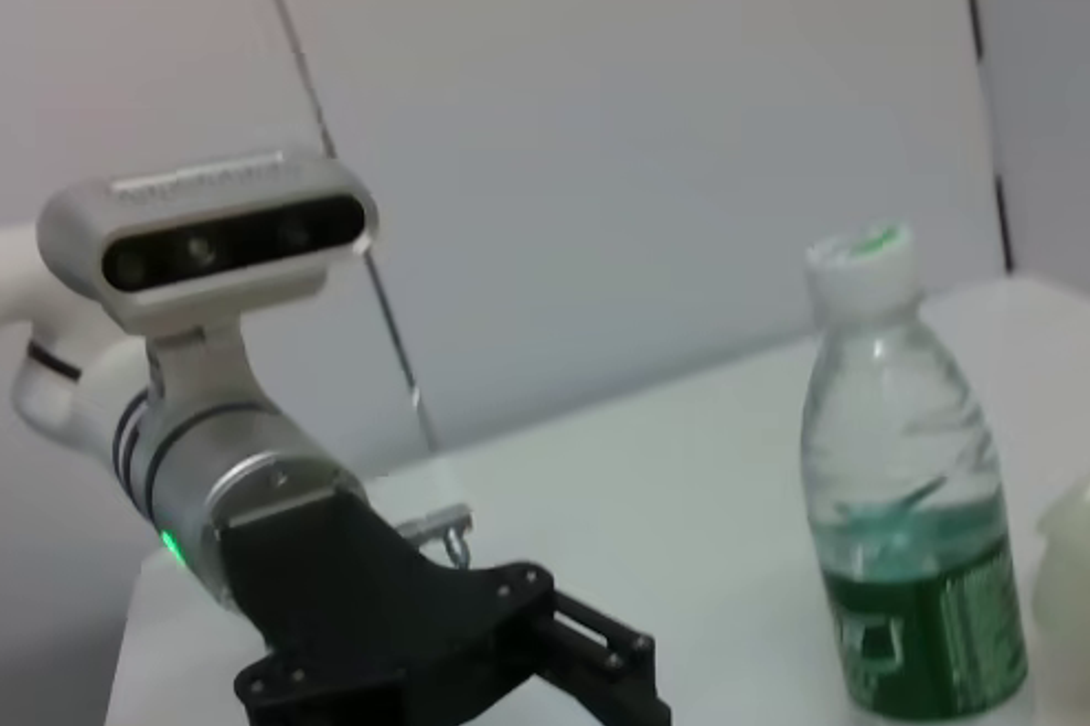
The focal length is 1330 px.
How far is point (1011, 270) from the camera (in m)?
0.90
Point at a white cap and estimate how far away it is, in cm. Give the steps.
Position in the image: (861, 279)
Edges: (811, 288), (914, 262)
Span in the image = sqrt((914 - 811)**2 + (288 - 262)**2) = 106 px
Actual span ~ 2.9 cm
Depth = focal length * actual span / span in the image = 1330 * 2.9 / 106 = 36.4 cm
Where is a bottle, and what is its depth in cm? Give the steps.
Position in the image: (905, 513)
Edges: (811, 523), (1003, 493)
Span in the image = sqrt((1003 - 811)**2 + (523 - 493)**2) = 194 px
Actual span ~ 5.7 cm
Depth = focal length * actual span / span in the image = 1330 * 5.7 / 194 = 39.1 cm
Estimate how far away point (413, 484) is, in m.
0.82
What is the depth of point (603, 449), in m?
0.79
